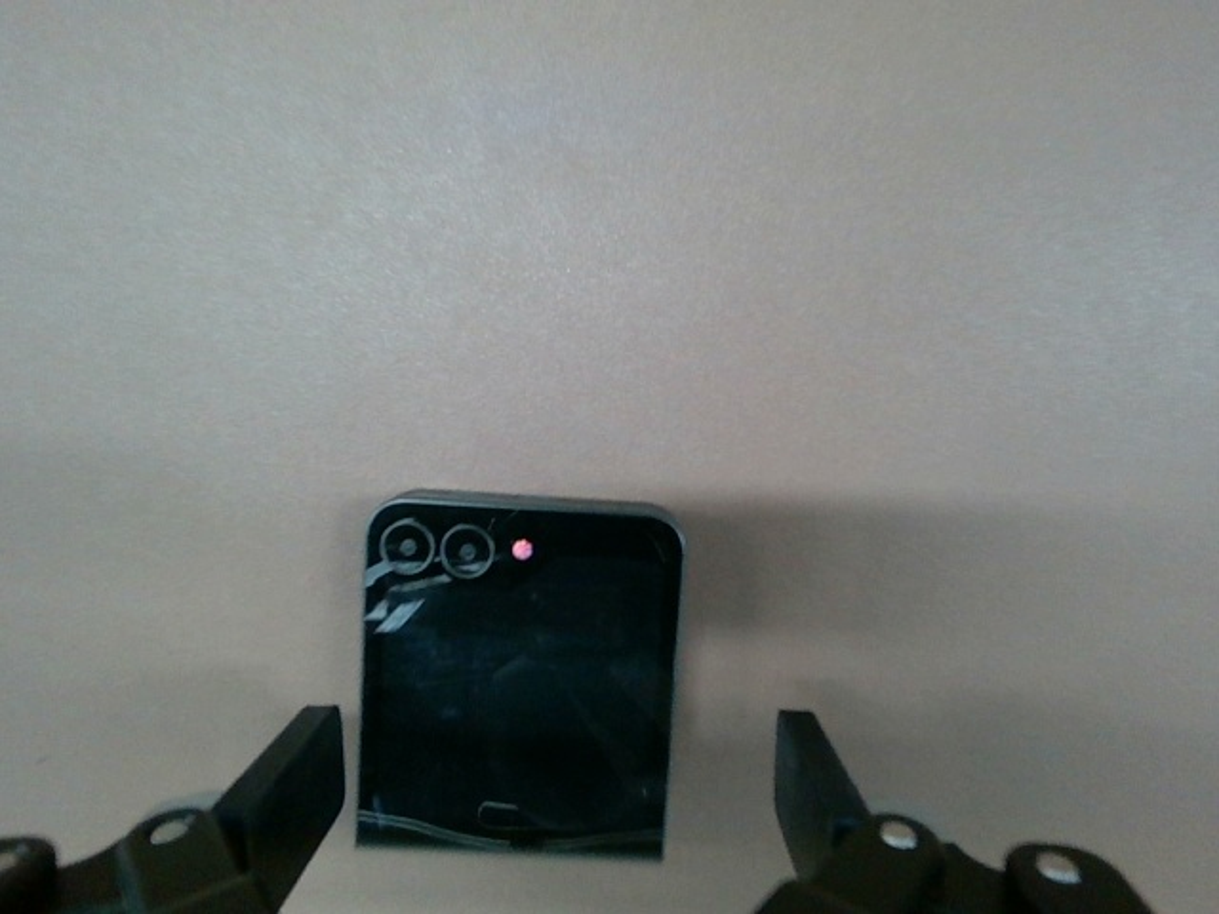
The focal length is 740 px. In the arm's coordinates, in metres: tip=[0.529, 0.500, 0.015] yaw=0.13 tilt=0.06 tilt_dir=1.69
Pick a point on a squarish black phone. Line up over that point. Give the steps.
Squarish black phone: pixel (519, 667)
Going straight down, the gripper lands at: (565, 728)
Offset right in the image: about -0.010 m
Offset up in the image: about 0.015 m
Image right, in the arm's axes = (cos(yaw), sin(yaw)) = (cos(0.13), sin(0.13)) = (0.992, 0.130)
Image up, in the arm's axes = (-sin(yaw), cos(yaw)) = (-0.130, 0.992)
Move = offset right * image right + offset up * image up = -0.010 * (0.992, 0.130) + 0.015 * (-0.130, 0.992) = (-0.012, 0.014) m
New position = tip + move = (0.529, 0.500) + (-0.012, 0.014) = (0.517, 0.514) m
Distance to move = sqrt((-0.012)^2 + 0.014^2) = 0.018 m
Lined up before the move (within 0.02 m)? 0.018 < 0.02, so yes
